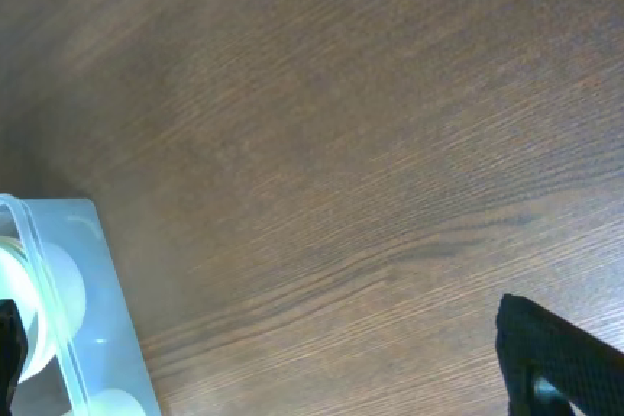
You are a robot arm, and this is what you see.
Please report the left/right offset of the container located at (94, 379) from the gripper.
Left by 11.1 cm

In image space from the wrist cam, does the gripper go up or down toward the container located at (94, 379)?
Down

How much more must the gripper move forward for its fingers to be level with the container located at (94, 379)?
Around 16.3 cm

